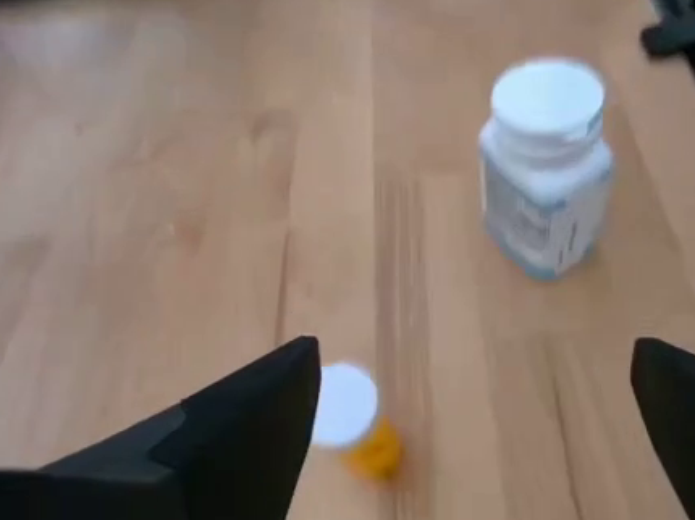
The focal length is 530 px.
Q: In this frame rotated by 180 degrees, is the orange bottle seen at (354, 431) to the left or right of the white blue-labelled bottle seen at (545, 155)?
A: right
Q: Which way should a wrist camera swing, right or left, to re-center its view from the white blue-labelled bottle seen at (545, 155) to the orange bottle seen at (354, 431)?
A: left
